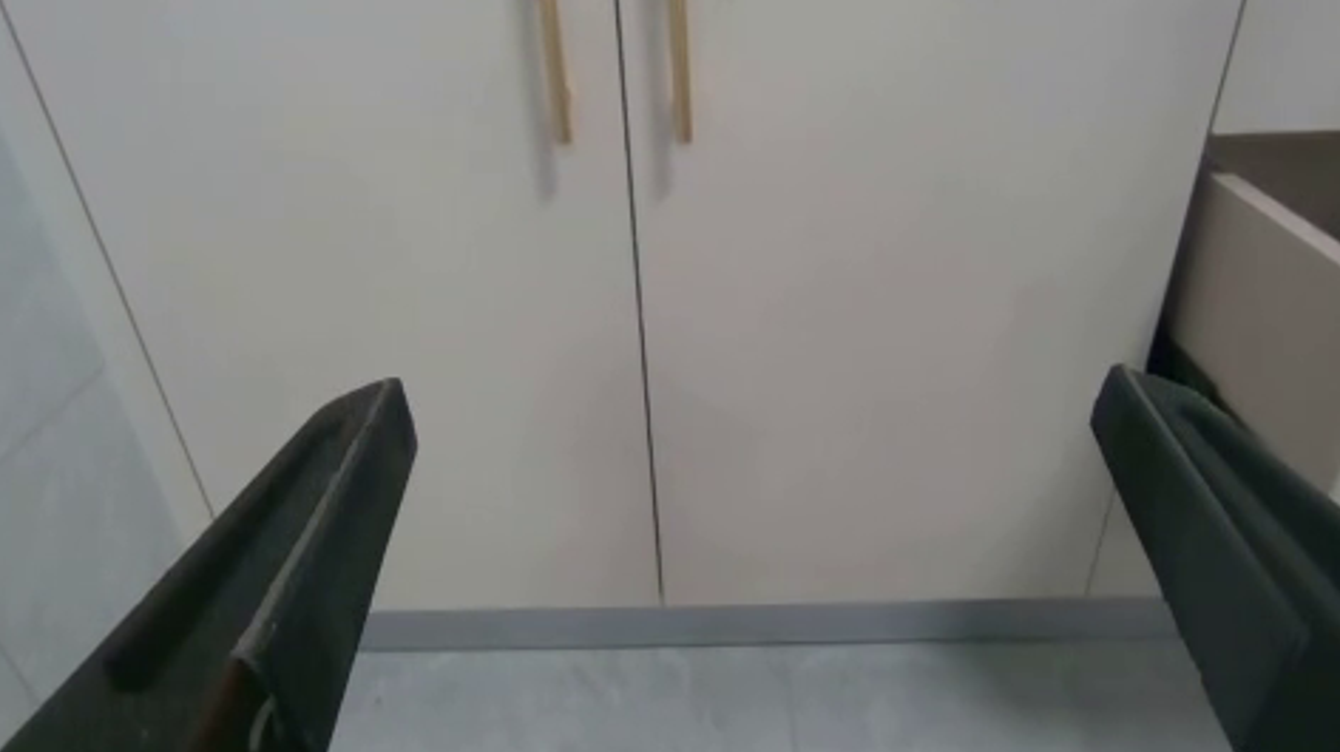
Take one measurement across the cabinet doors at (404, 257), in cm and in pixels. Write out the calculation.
Actual size ≈ 38.5 cm
Endpoints: (118, 279), (630, 240)
Size in the image = sqrt((630 - 118)^2 + (279 - 240)^2) = 513 px
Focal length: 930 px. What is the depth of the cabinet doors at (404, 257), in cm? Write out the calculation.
Depth = focal length * actual size / size in the image = 930 * 38.5 / 513 = 69.8 cm
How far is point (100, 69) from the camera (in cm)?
59.9
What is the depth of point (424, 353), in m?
0.729
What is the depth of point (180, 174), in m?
0.641
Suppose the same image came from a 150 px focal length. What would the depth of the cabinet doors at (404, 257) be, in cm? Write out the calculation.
Depth = focal length * actual size / size in the image = 150 * 38.5 / 513 = 11.3 cm
